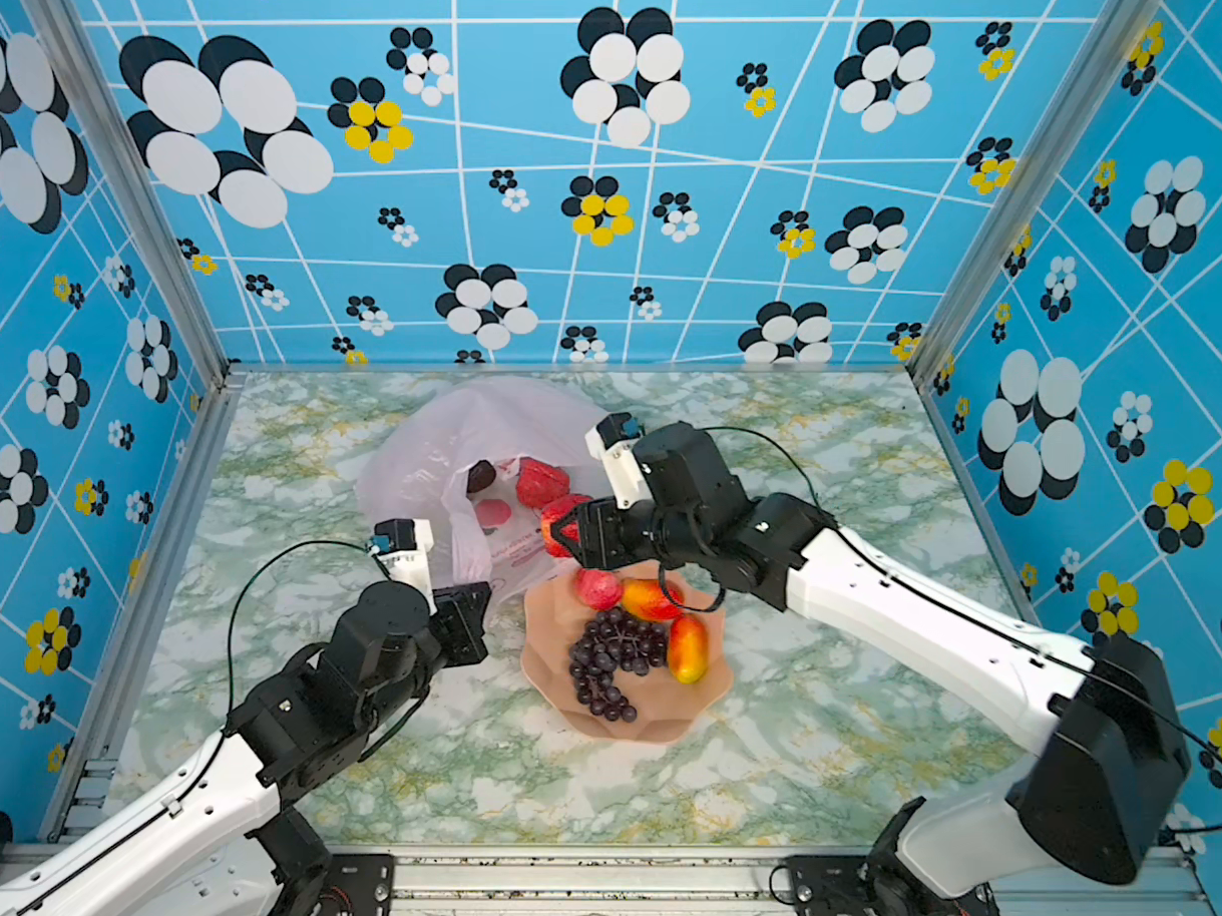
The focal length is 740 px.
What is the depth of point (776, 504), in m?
0.594
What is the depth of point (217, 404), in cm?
122.7
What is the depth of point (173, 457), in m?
1.161
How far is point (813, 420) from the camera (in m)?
1.161
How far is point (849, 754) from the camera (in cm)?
84.4
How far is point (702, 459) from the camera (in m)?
0.603
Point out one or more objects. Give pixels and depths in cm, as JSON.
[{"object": "dark purple grape bunch", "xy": [604, 648], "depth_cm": 86.4}]
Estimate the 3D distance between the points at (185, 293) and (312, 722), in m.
0.799
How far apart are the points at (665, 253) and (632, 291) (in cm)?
8.5
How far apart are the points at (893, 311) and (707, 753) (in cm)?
75.5
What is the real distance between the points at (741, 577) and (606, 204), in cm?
65.1
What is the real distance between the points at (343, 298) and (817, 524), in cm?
84.2
